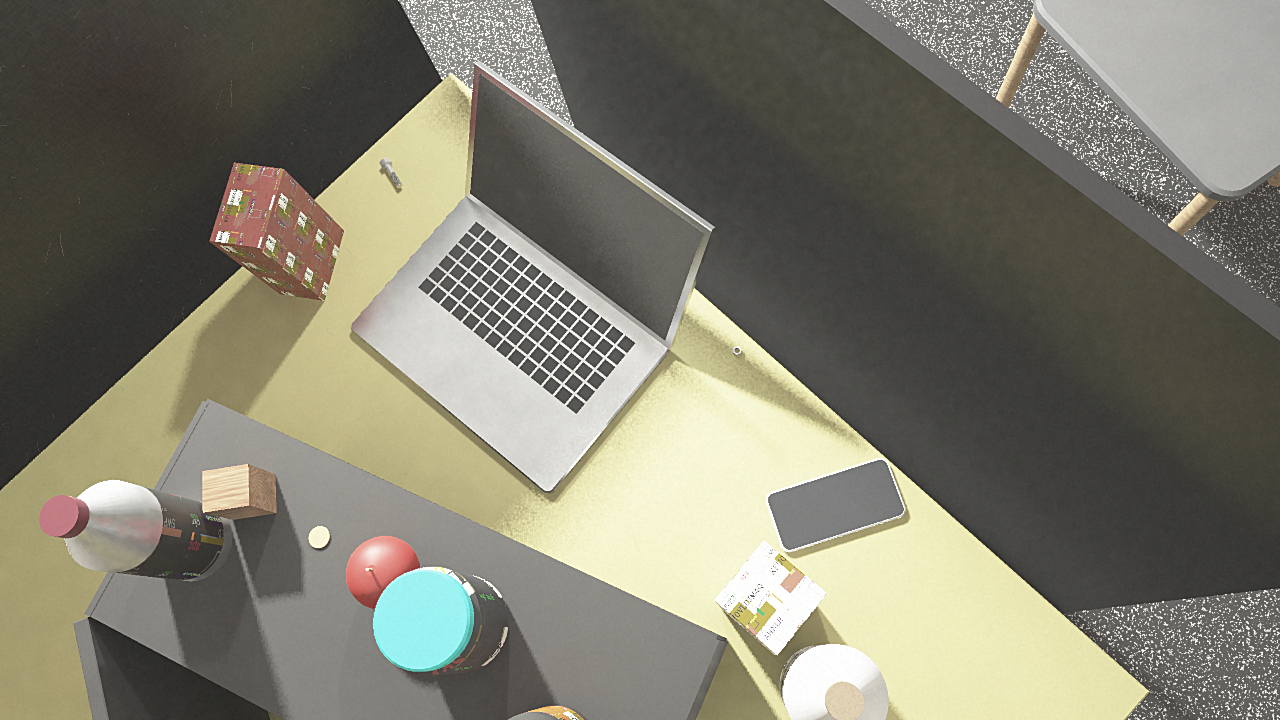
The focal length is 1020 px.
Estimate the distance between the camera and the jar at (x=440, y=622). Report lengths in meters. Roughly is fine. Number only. 0.8
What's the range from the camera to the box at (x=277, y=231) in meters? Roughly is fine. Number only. 1.2
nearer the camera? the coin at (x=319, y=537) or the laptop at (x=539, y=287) coin
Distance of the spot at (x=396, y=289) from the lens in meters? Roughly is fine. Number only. 1.3
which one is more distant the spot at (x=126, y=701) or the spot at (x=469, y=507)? spot at (x=469, y=507)
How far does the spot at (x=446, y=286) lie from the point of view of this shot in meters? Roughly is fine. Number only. 1.3
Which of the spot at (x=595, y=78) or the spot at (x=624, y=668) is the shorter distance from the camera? spot at (x=624, y=668)
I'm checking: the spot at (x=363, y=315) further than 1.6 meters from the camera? no
